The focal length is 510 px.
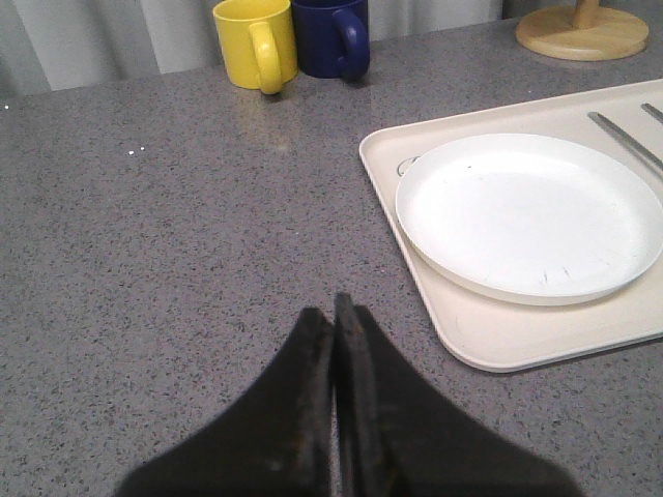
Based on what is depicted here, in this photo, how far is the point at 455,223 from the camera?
1.280 feet

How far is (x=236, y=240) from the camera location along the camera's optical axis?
1.313 feet

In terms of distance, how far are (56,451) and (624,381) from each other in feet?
1.041

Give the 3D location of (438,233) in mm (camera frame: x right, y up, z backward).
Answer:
(80, -6, -384)

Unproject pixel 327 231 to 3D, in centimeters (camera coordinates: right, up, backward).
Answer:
(-0.4, -0.5, -40.0)

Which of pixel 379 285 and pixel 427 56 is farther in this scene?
pixel 427 56

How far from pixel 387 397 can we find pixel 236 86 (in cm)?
57.8

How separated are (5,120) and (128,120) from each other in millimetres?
154

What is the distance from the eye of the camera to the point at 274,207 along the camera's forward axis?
0.429 m

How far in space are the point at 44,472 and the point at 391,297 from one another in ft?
0.732

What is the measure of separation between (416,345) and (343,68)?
0.367 m

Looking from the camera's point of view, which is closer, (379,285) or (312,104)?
(379,285)

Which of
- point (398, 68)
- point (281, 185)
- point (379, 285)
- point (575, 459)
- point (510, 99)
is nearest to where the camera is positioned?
point (575, 459)

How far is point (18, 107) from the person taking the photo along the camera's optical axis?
614 millimetres

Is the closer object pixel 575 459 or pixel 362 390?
pixel 362 390

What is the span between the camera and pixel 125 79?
2.238 feet

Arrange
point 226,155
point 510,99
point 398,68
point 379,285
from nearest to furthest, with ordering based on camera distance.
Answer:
point 379,285 < point 226,155 < point 510,99 < point 398,68

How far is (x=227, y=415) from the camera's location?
0.072 metres

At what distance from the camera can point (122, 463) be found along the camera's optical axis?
10.81 inches

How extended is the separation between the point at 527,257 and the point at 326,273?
0.465 ft

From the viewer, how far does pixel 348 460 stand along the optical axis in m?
0.091

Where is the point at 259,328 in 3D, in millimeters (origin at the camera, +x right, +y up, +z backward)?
(-48, -68, -334)

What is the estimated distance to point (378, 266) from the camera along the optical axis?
0.367 meters
